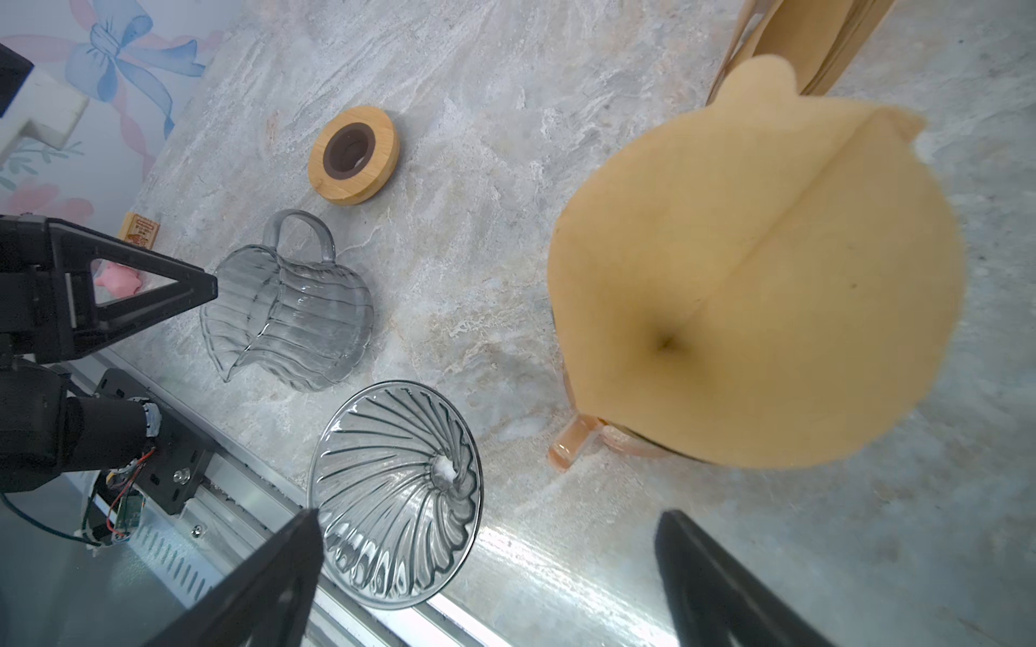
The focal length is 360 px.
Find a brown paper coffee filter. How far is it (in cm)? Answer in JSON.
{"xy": [757, 261], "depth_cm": 12.5}
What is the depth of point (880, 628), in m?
0.189
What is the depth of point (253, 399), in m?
0.354
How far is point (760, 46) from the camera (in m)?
0.213
